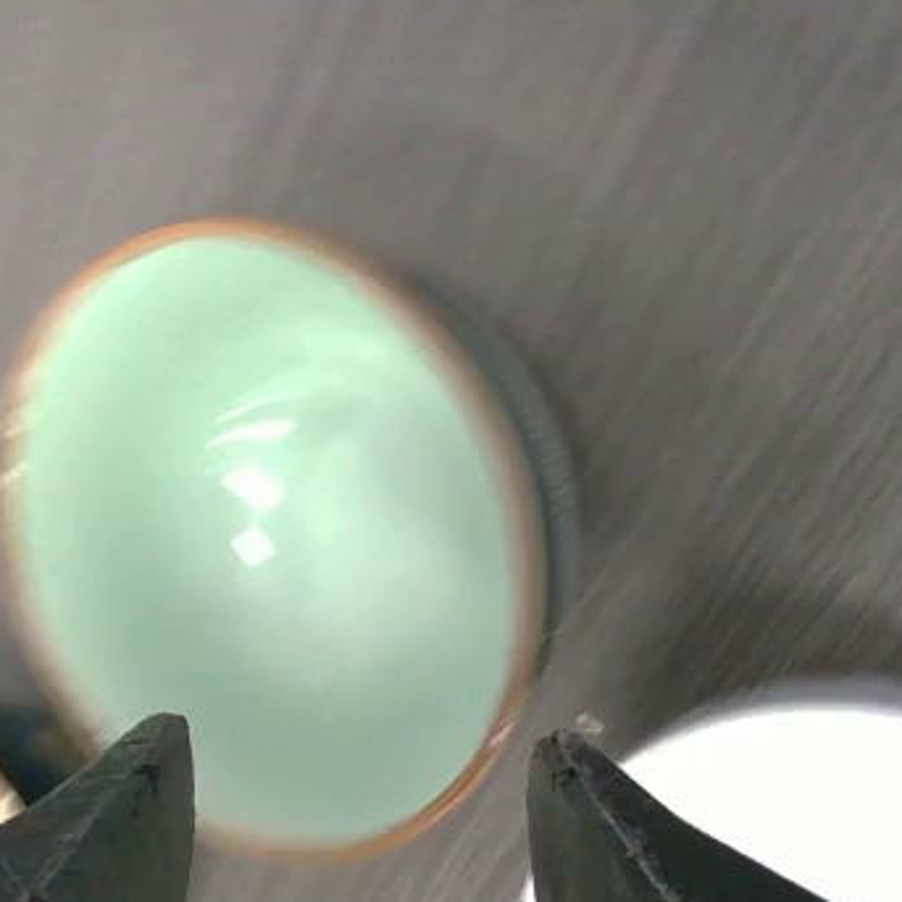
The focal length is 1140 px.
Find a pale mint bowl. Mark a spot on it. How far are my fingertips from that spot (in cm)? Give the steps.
Where the fingertips would meet: at (358, 755), depth ≈ 14.9 cm
Pale mint bowl: at (274, 543), depth ≈ 25.1 cm
Ahead = object depth - fingertip depth = 25.1 - 14.9 = 10.2 cm
Right of the fingertips ≈ -2.0 cm
Down from the fingertips ≈ -3.4 cm
Distance = √(ahead² + right² + down²) = √(10.2² + (-2.0)² + (-3.4)²) = 10.9 cm
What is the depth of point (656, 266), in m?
0.24
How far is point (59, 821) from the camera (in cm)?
10.6
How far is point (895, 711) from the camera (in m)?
0.18
